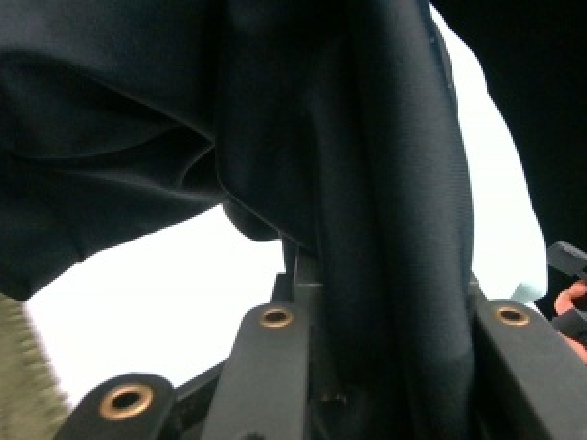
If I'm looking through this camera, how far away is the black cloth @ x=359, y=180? About 8.0cm.
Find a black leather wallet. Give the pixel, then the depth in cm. Not in the image.
